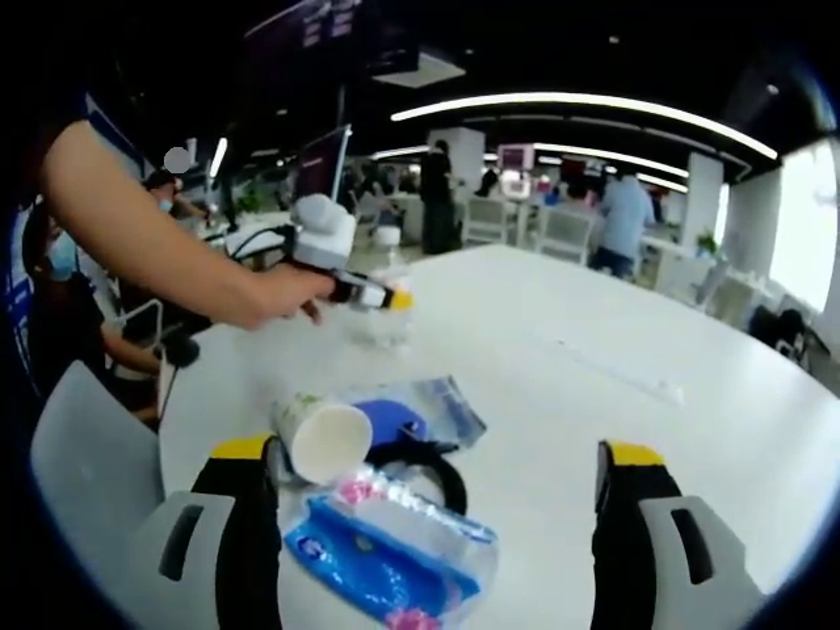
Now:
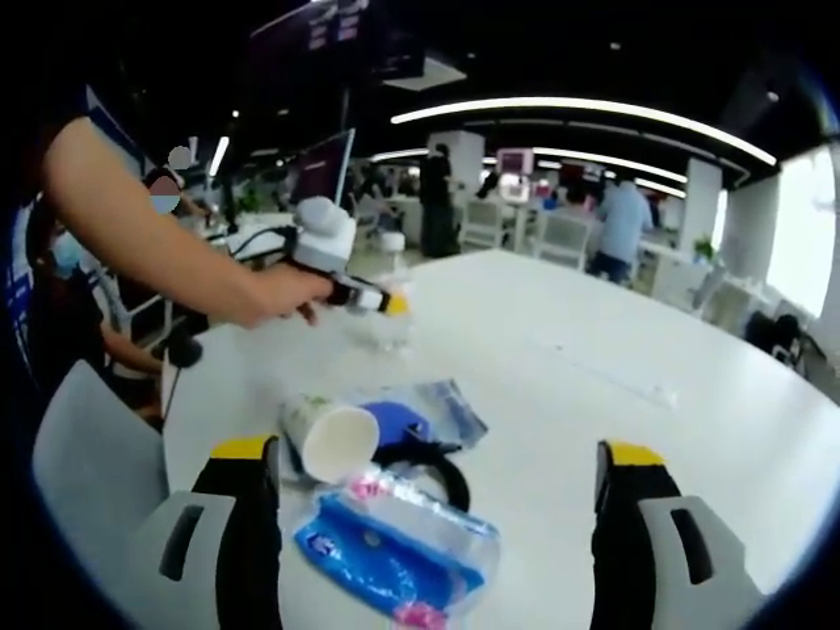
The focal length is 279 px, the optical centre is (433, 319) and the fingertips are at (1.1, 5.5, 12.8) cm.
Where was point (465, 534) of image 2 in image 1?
[460, 539]
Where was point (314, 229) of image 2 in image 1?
[312, 227]
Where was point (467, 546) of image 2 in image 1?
[462, 552]
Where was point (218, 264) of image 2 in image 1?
[217, 265]
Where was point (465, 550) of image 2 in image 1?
[460, 556]
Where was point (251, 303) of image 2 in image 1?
[249, 304]
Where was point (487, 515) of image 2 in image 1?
[484, 518]
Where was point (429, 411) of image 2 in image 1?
[426, 409]
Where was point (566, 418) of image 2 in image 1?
[567, 414]
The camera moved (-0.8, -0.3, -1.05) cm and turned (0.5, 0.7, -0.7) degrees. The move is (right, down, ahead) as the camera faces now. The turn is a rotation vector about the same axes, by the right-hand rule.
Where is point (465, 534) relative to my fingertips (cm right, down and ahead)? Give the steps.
In image 1: (460, 539)
Lens distortion: too large to triangulate
Depth by eye ≈ 14.3 cm
Right of the camera ≈ 2.1 cm
Down from the camera ≈ 14.3 cm
From the fingertips = (right, down, depth) − fingertips = (2.1, 14.3, 14.3) − (1.1, 5.5, 12.8) = (1.0, 8.8, 1.5) cm
If I closed now, would that point be between the fingertips? no
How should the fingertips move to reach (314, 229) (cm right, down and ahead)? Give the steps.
In image 1: (312, 227)
Lens distortion: too large to triangulate
Depth by eye ≈ 25.8 cm
Right of the camera ≈ -12.2 cm
Down from the camera ≈ -9.3 cm
From the fingertips = (right, down, depth) − fingertips = (-12.2, -9.3, 25.8) − (1.1, 5.5, 12.8) = (-13.3, -14.8, 13.0) cm
If I closed now, would that point be between the fingertips? no
